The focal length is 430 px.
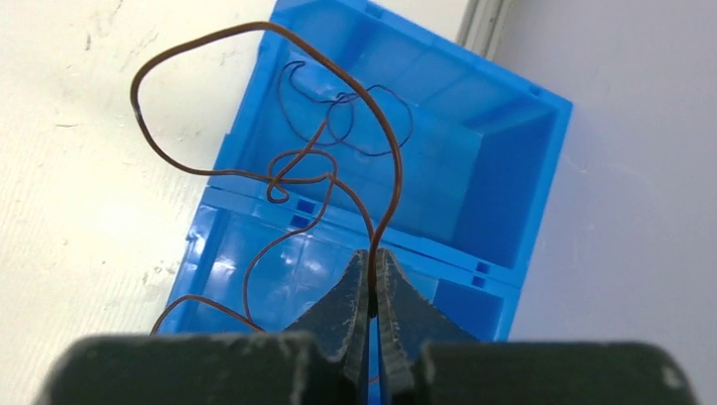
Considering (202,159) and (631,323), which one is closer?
(631,323)

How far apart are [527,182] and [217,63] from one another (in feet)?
0.92

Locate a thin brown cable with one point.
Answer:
(255, 87)

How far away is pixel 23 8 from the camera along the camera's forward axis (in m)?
0.34

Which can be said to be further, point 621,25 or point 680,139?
point 621,25

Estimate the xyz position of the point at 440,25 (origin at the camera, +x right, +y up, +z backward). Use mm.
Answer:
(84, 182, -435)

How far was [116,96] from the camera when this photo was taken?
353 millimetres

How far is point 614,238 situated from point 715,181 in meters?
0.06

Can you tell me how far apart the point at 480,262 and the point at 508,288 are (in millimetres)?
30

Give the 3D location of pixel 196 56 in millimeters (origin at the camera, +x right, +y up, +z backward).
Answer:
(-138, 124, -370)

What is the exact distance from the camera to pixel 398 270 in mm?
120

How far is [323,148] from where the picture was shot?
1.286ft

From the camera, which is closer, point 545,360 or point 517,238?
point 545,360

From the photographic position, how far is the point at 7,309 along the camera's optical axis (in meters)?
0.33

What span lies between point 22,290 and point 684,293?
17.20 inches

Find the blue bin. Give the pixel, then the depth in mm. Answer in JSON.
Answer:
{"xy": [512, 147], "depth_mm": 374}

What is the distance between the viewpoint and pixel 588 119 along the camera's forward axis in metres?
0.31

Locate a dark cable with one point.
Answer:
[353, 118]

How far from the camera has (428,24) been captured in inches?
16.97

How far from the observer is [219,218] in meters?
0.33
